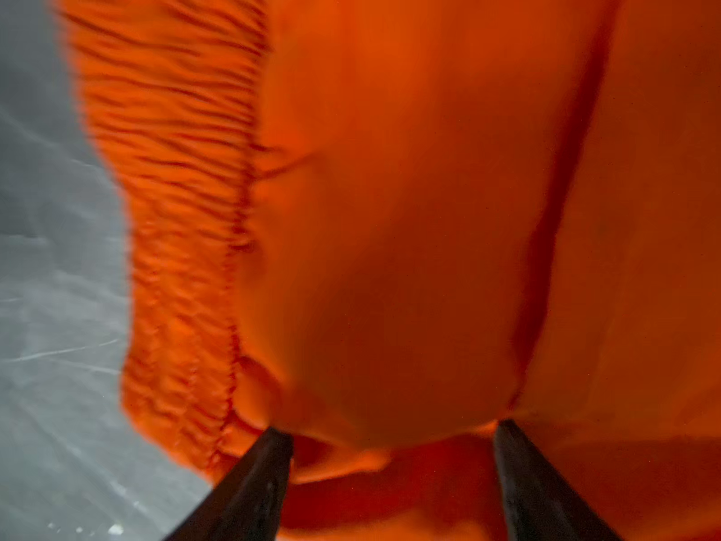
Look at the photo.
Say the depth of the spot at pixel (118, 491). Answer: Approximately 234 millimetres.
Say the depth of the spot at pixel (58, 359). Answer: Approximately 210 millimetres.
Say the depth of the spot at pixel (59, 391). Answer: Approximately 217 millimetres.
Say the depth of the spot at pixel (265, 434). Answer: Approximately 85 millimetres.
Say the depth of the spot at pixel (254, 431). Answer: Approximately 157 millimetres.
Say the depth of the spot at pixel (91, 172). Answer: Approximately 165 millimetres.
What depth does the camera see the spot at pixel (124, 440) at? Answer: Approximately 217 millimetres.
Determine the distance from the spot at pixel (265, 434) to the spot at pixel (118, 491). Answer: Approximately 232 millimetres.
